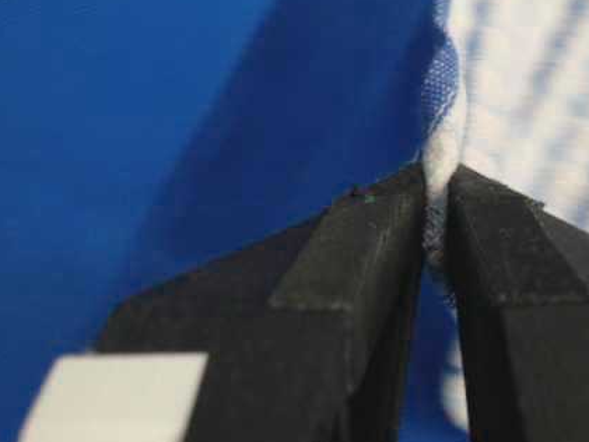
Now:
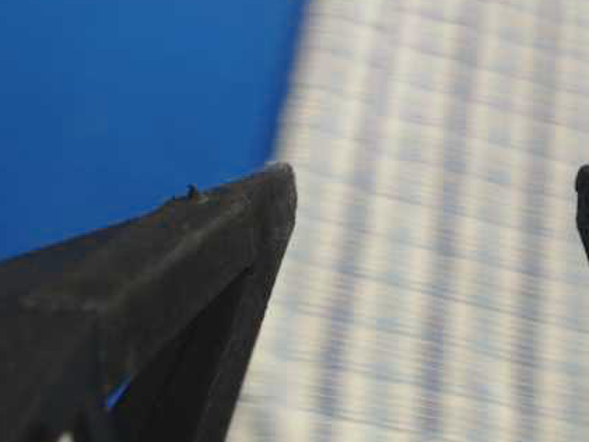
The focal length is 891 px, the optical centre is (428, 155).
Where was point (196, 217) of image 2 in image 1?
on the gripper
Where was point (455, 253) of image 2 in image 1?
out of view
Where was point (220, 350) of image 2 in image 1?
on the gripper
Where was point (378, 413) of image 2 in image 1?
out of view
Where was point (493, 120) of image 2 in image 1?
out of view
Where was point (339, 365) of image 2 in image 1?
out of view
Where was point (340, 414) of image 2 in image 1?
out of view
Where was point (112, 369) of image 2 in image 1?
on the gripper
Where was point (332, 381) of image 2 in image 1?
out of view
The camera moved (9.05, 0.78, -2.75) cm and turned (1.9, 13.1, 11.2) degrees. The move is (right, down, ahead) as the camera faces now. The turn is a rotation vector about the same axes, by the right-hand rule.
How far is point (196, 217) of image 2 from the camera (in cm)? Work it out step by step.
In image 1: it moves with the camera, so can't triangulate
Depth by eye ≈ 12.4 cm
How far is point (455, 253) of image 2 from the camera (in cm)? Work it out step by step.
In image 1: out of view, so can't triangulate
Depth by eye ≈ 26.1 cm
